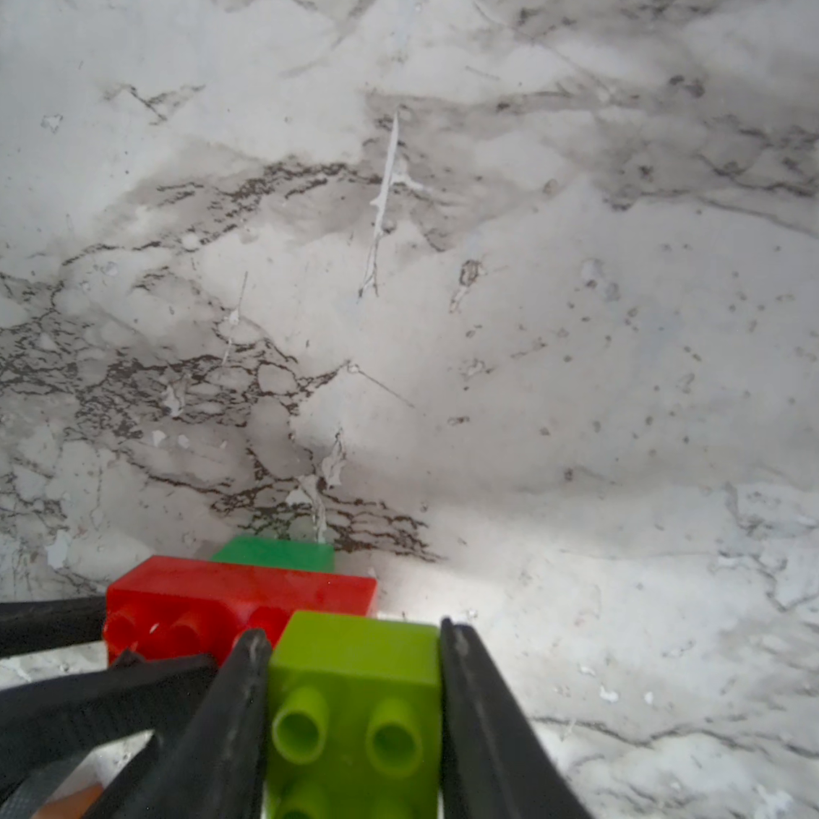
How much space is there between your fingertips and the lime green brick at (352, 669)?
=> 2.0 centimeters
